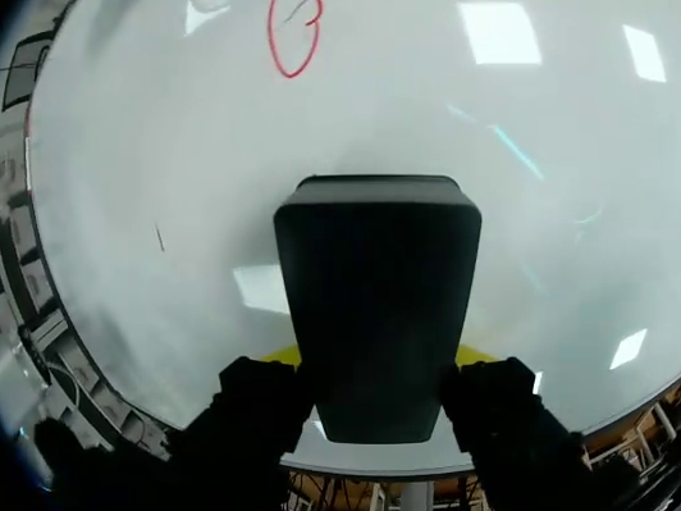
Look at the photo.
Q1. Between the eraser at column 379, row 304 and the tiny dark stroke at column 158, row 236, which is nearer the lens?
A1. Pretty sure it's the eraser.

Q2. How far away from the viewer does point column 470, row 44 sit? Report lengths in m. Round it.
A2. 0.06m, roughly.

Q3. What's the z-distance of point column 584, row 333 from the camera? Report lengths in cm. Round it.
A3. 9cm, roughly.

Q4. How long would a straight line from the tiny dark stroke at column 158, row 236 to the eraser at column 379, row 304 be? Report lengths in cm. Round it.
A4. Approximately 13cm.

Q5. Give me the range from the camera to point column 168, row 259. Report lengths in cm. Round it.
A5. That's 13cm.

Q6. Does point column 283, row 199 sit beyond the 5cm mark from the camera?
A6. yes

